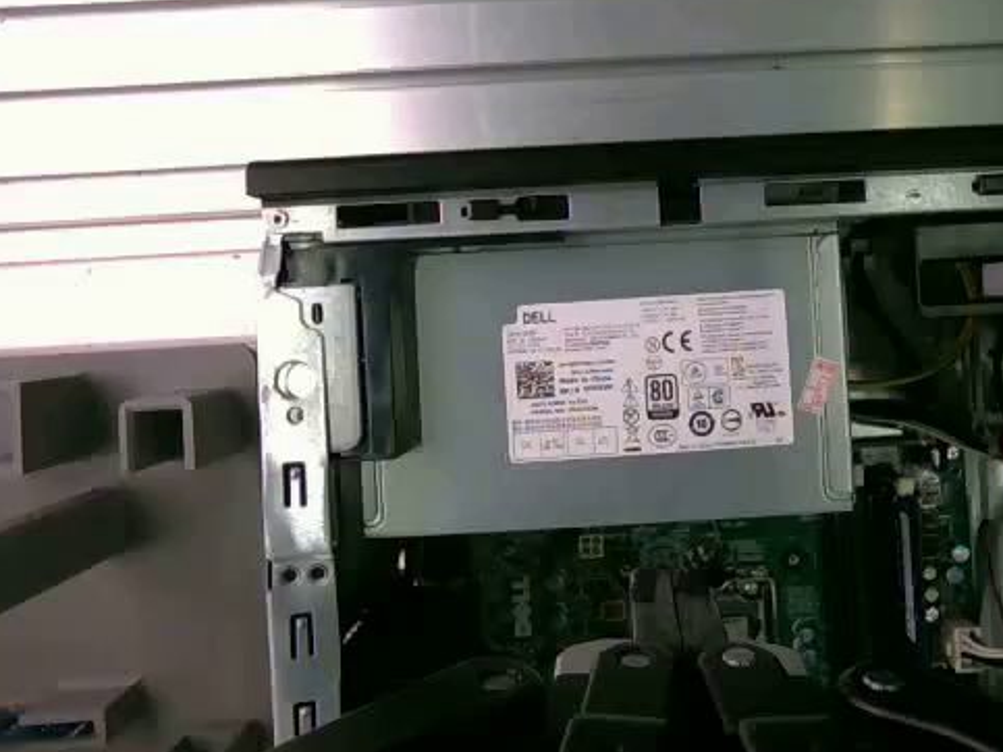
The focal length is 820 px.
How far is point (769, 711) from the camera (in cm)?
9.8
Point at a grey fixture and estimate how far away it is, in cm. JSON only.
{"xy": [84, 476], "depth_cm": 36.7}
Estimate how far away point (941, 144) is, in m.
0.216
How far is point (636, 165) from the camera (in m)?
0.213
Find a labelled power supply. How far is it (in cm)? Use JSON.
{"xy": [605, 393], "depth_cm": 22.3}
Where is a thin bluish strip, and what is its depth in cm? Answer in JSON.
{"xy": [3, 723], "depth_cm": 34.8}
